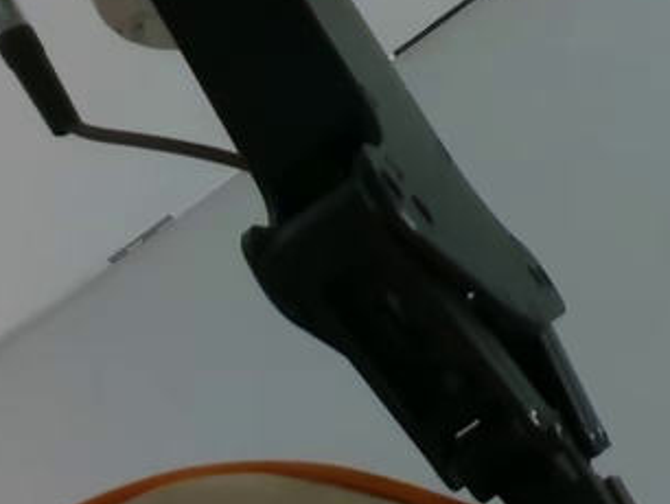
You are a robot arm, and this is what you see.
Input: Distance between the point at (528, 14) and the point at (75, 213) please
(Unit: metres) Leave out the unit.
Output: 0.293
Input: Give me the depth of the point at (550, 191). (Unit: metres) Leave out the unit.
Output: 0.708
Input: How far would I have to move to get from the point at (550, 191) to the point at (607, 75) in a straight line, in metres? Leave out the unit.
Output: 0.087
Input: At what distance from the camera does the point at (75, 213) appear, in metres? Leave out the unit.
Output: 0.793
Input: How far is the point at (220, 185) from the point at (49, 450), in metres? Leave out the unit.
Output: 0.188
